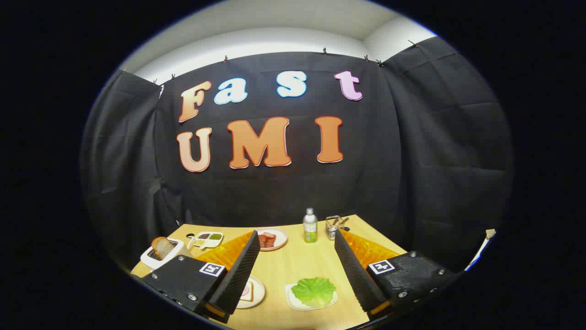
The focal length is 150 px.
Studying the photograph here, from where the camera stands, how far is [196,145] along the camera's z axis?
31.39 inches

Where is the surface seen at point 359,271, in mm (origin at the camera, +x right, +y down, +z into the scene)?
(40, 73, 68)

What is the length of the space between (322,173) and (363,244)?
2.491 ft

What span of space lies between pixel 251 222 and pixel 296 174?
452mm

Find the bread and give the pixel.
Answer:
[247, 293]

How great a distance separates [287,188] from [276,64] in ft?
3.078

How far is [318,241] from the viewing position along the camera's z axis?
615 mm

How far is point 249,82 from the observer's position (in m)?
0.759

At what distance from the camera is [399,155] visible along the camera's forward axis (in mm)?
798

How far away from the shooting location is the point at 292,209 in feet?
2.874

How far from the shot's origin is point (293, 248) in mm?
570

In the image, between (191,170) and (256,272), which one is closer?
(256,272)

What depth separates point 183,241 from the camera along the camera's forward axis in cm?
52.4

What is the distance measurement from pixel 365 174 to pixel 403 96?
2.253ft

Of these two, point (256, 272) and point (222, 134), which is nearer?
point (256, 272)

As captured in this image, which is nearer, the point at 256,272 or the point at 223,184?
the point at 256,272

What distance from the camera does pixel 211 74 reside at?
0.730m

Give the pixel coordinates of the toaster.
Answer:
(158, 257)

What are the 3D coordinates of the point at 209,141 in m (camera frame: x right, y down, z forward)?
(-0.538, -0.207, 0.798)
